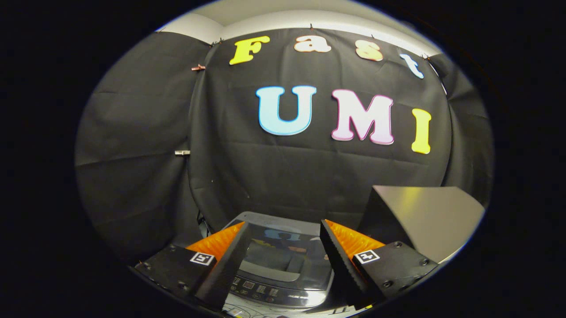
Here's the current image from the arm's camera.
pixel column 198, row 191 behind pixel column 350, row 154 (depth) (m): 0.144
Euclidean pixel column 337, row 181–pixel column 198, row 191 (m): 0.859
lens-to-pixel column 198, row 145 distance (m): 0.780
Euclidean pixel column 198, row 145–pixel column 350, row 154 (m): 0.877
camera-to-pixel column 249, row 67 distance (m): 0.681
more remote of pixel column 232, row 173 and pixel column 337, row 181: pixel column 232, row 173
